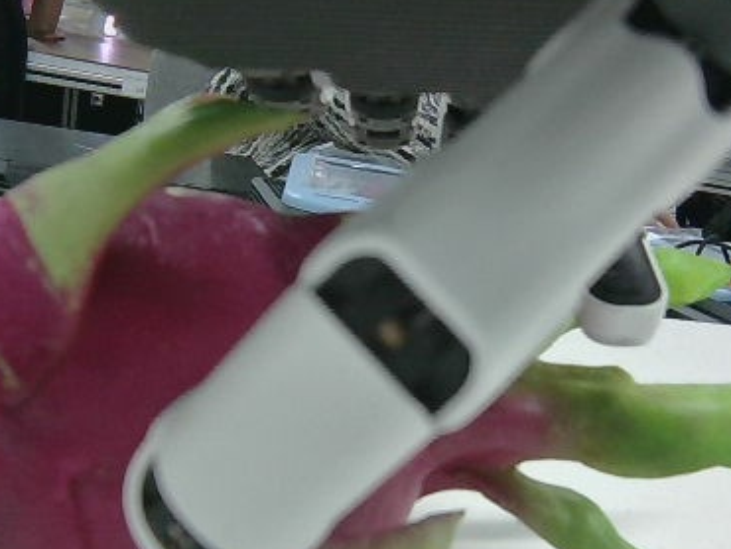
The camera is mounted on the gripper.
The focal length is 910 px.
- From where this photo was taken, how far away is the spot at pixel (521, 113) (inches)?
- 2.9 in
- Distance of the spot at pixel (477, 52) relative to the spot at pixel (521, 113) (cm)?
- 2.2 cm
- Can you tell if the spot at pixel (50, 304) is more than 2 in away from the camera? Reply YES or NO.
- YES
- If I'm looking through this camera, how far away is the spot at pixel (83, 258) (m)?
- 0.131 m
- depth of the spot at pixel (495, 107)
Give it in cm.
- 7.8 cm
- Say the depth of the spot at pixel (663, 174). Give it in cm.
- 7.5 cm
